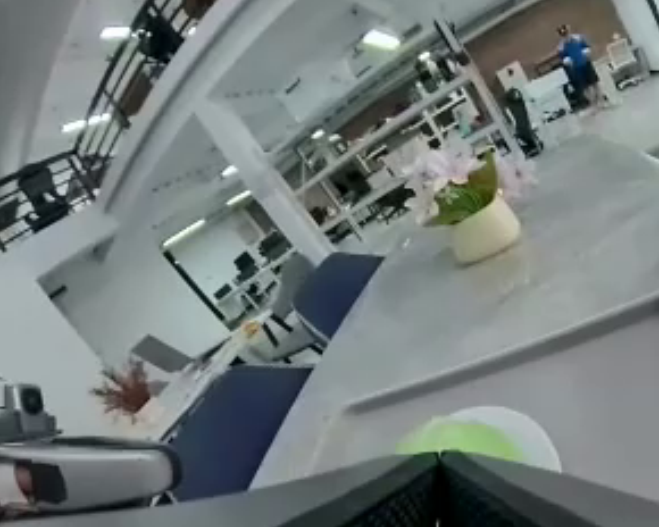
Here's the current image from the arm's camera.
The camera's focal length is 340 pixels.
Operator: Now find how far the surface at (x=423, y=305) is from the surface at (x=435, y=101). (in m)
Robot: 2.44 metres.
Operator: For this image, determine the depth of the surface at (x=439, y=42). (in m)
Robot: 2.48 metres.
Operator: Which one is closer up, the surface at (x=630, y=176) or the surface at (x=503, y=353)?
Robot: The surface at (x=503, y=353).
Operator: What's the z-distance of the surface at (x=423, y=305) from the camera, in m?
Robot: 0.56 metres.
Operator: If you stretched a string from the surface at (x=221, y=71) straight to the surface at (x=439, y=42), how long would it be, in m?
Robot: 1.99 metres.
